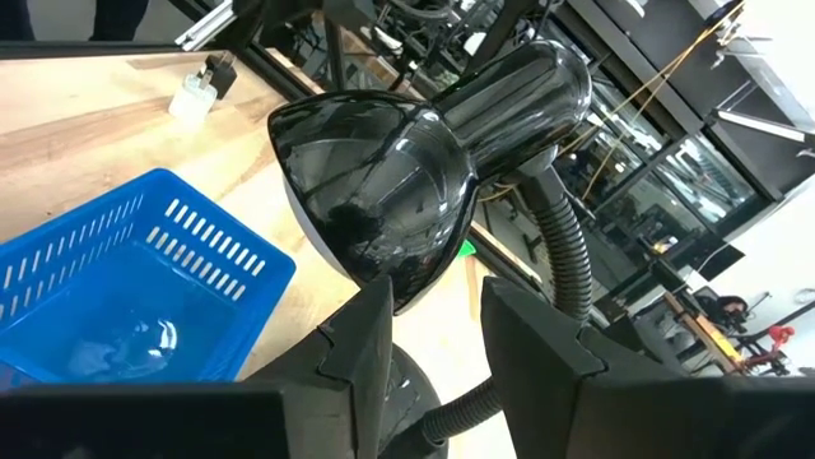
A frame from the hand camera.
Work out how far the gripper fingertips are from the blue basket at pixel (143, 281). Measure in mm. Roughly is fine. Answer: 245 mm
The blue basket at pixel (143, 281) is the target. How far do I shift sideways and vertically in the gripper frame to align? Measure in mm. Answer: 184 mm left, then 73 mm down
